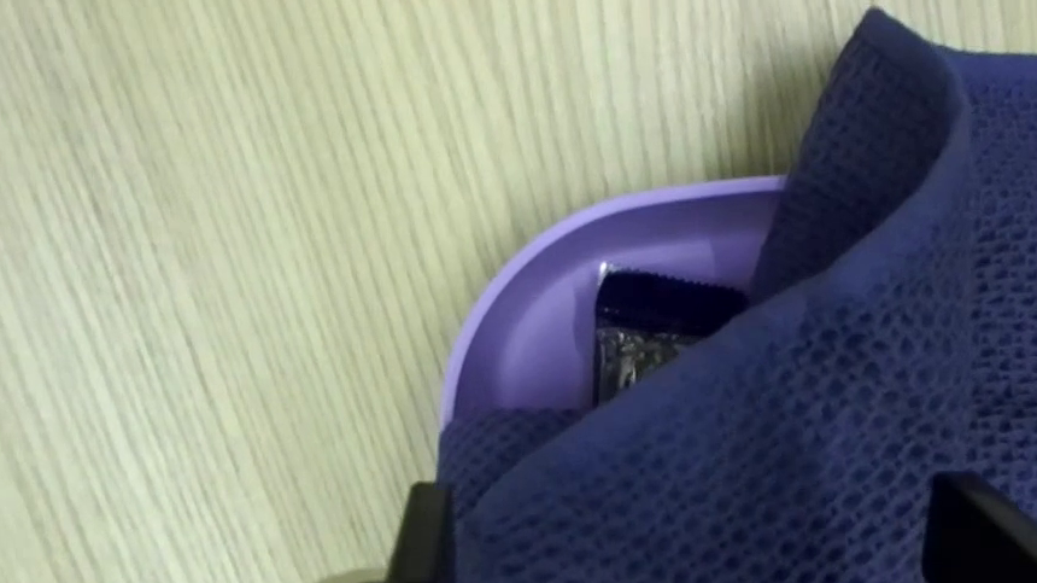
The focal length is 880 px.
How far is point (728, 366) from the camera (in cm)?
17.8
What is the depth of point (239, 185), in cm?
24.4
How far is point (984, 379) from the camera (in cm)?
22.1
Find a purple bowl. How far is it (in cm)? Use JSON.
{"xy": [675, 231], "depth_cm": 24.8}
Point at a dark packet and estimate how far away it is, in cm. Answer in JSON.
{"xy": [658, 312], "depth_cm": 24.5}
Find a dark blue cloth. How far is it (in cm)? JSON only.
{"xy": [1013, 327], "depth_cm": 22.8}
